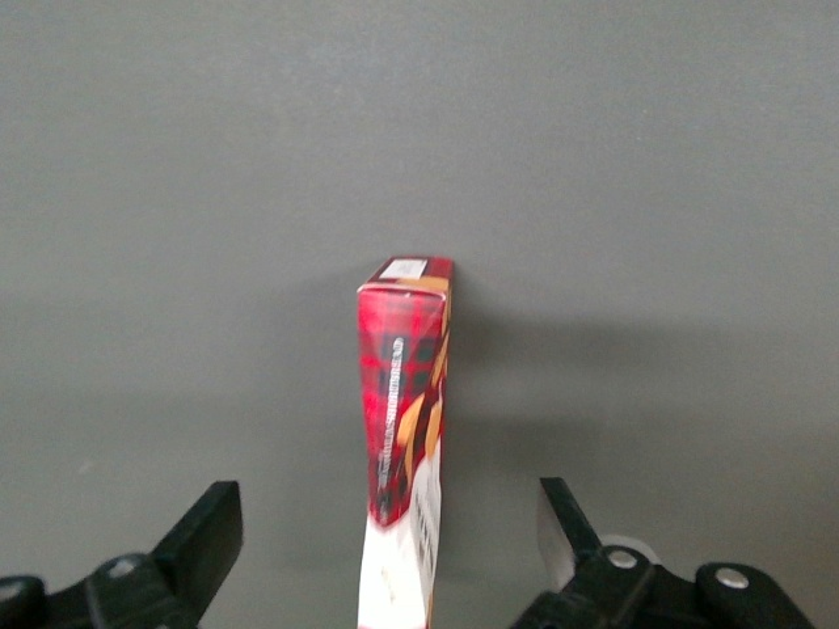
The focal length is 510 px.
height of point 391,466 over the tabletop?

It's 123 mm up.

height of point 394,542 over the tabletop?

Its height is 121 mm.

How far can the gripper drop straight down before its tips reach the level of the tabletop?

The tips are 187 mm up.

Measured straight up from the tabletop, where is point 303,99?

Its height is 0 mm.

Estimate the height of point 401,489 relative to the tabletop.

Its height is 119 mm.

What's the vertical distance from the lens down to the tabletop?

The camera is at 331 mm.

